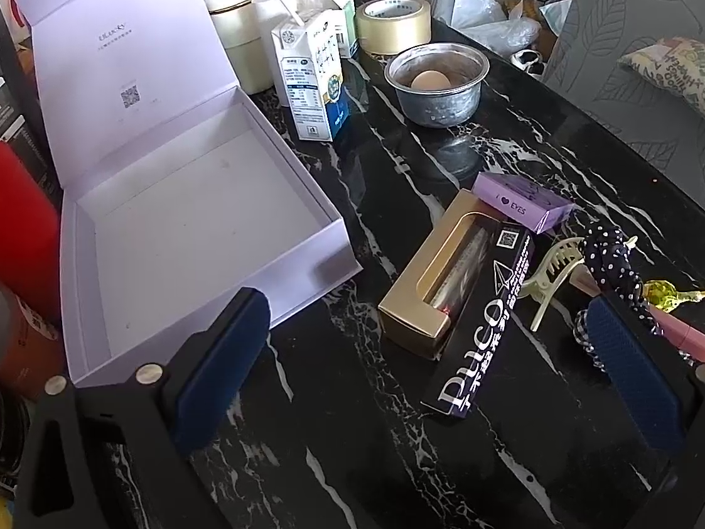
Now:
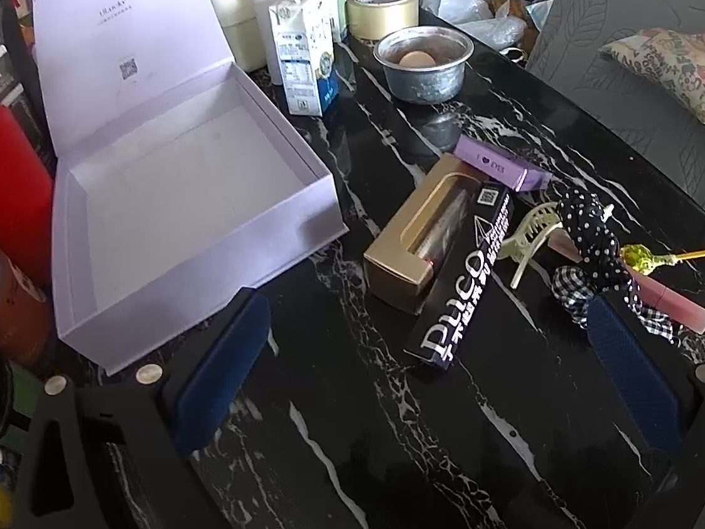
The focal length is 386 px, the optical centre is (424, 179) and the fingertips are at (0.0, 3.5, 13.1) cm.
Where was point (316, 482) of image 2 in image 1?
[335, 527]
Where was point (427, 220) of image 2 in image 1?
[444, 265]
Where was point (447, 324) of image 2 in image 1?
[465, 376]
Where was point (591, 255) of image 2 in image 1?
[614, 296]
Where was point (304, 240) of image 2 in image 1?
[316, 283]
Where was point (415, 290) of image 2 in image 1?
[432, 342]
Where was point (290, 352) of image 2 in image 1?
[304, 396]
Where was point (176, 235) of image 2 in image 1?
[186, 271]
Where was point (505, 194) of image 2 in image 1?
[525, 236]
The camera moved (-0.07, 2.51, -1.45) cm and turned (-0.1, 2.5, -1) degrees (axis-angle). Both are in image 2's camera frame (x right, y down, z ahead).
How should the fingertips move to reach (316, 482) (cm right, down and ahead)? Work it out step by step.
In image 1: (335, 527)
Lens distortion: too large to triangulate
Depth by eye ≈ 15.7 cm
Right of the camera ≈ -5.9 cm
Down from the camera ≈ 16.6 cm
Offset = (right, down, depth) − fingertips = (-5.9, 16.6, 15.7) − (0.0, 3.5, 13.1) = (-5.9, 13.1, 2.6) cm
Would the fingertips close on that exact spot? no
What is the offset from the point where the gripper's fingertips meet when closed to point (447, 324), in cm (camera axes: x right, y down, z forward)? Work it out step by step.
In image 1: (465, 376)
Lens distortion: too large to triangulate
Depth by eye ≈ 19.8 cm
Right of the camera ≈ 1.2 cm
Down from the camera ≈ 7.8 cm
Offset = (right, down, depth) − fingertips = (1.2, 7.8, 19.8) − (0.0, 3.5, 13.1) = (1.2, 4.3, 6.7) cm
Would the fingertips close on that exact spot? no
